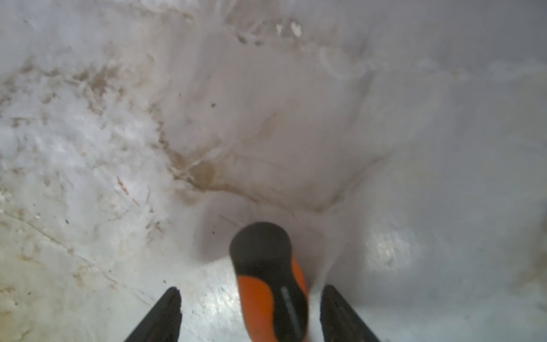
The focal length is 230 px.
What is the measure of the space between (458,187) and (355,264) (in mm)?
44

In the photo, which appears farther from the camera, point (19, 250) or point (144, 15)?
point (19, 250)

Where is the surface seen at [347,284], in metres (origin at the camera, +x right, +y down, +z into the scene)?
(0.030, 0.043, 0.099)

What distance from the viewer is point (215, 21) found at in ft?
0.28

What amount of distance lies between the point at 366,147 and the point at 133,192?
0.10 m

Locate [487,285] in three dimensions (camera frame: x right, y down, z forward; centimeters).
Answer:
(7.6, 3.8, 9.1)

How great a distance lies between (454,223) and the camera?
0.09 m

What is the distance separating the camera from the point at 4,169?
0.11m

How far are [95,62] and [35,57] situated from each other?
3.4 cm

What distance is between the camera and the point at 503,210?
8.5cm

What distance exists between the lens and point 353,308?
0.10 metres

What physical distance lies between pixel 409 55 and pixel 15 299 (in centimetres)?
24.3

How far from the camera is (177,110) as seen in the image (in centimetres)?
9.3

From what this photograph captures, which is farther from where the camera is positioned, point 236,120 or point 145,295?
point 145,295

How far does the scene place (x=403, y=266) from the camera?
0.09m

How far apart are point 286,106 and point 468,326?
10.3cm

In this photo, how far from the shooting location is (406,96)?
8.2 centimetres

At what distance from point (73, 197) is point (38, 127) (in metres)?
0.04

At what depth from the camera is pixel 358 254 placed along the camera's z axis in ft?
0.31

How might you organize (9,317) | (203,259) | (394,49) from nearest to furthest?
1. (394,49)
2. (203,259)
3. (9,317)

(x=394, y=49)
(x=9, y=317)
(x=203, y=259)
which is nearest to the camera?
(x=394, y=49)

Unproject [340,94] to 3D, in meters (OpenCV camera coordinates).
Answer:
(0.023, -0.025, 0.084)
